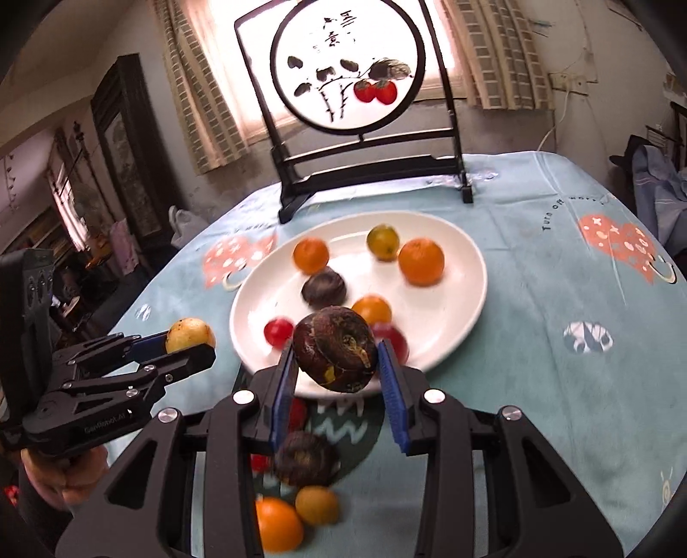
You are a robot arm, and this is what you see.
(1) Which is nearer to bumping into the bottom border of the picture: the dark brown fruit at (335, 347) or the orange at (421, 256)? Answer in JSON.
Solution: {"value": "the dark brown fruit"}
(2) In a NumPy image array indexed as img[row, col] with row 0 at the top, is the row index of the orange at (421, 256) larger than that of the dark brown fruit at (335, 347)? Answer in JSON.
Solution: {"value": "no"}
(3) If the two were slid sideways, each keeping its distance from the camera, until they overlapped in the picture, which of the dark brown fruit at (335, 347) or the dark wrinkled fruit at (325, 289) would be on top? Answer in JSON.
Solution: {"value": "the dark brown fruit"}
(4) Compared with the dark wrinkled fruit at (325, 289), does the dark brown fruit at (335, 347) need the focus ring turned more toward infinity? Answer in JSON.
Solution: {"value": "no"}
